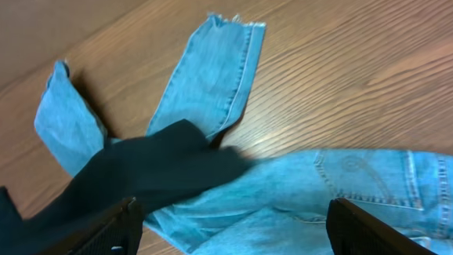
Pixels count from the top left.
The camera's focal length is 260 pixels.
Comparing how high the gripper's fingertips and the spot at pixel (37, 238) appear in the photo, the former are higher.
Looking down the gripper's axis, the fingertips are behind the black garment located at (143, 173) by 10.7in.
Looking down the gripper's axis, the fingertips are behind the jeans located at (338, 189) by 9.6in.
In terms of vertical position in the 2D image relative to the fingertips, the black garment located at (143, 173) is further up.
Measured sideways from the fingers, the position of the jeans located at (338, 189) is 6.4in to the right.
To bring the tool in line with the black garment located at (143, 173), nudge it left.
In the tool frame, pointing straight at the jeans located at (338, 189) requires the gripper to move down.
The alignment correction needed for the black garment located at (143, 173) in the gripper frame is 6.0in to the left and 7.4in down.
